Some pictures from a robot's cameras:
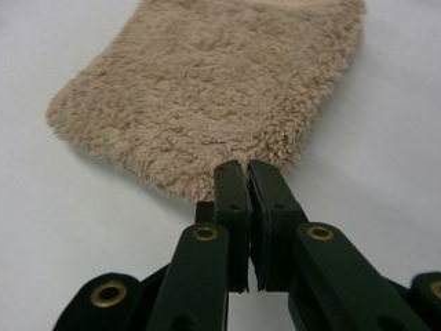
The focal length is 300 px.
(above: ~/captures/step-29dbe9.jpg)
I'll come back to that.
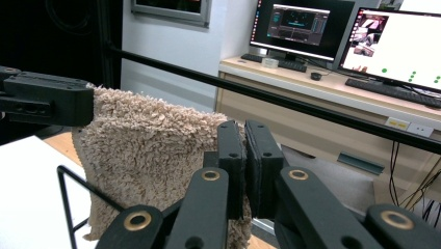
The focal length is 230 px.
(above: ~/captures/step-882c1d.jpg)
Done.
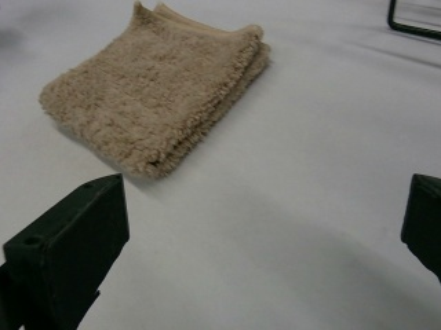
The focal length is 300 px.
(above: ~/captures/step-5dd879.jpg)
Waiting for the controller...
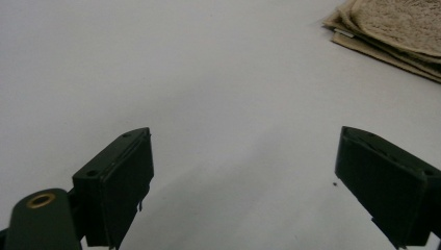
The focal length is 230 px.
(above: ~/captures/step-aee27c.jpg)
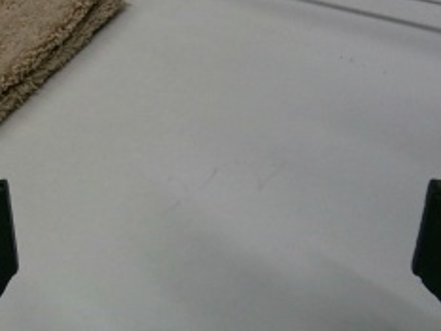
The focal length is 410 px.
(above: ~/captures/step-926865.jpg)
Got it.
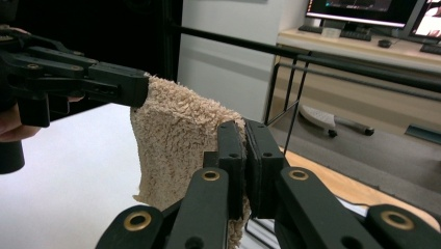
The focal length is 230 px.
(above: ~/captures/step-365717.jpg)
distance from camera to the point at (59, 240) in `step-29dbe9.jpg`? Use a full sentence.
The point at (59, 240) in `step-29dbe9.jpg` has a depth from the camera of 0.148 m.
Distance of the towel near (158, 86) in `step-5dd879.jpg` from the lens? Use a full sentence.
In camera coordinates, the towel near (158, 86) in `step-5dd879.jpg` has a depth of 0.205 m.
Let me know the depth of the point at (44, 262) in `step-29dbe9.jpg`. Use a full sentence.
The depth of the point at (44, 262) in `step-29dbe9.jpg` is 0.145 m.
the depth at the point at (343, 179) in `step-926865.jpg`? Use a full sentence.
The range from the camera to the point at (343, 179) in `step-926865.jpg` is 0.151 m.
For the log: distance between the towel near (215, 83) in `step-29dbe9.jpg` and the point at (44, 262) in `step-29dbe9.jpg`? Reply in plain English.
Straight-line distance, the towel near (215, 83) in `step-29dbe9.jpg` to the point at (44, 262) in `step-29dbe9.jpg`: 0.123 m.
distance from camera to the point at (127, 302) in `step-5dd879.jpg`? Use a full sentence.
The camera is separated from the point at (127, 302) in `step-5dd879.jpg` by 0.141 m.
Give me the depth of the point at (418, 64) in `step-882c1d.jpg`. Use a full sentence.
From where the picture was taken, the point at (418, 64) in `step-882c1d.jpg` is about 1.217 m away.
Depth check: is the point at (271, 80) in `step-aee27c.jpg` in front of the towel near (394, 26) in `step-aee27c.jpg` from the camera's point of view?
Yes.
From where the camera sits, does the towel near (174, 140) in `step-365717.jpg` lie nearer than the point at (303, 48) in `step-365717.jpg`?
Yes.
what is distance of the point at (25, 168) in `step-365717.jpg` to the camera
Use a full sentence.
In camera coordinates, the point at (25, 168) in `step-365717.jpg` has a depth of 0.429 m.
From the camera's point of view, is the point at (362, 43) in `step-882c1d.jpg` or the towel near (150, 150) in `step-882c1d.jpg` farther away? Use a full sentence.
As for the towel near (150, 150) in `step-882c1d.jpg` and the point at (362, 43) in `step-882c1d.jpg`, the farther away is the point at (362, 43) in `step-882c1d.jpg`.
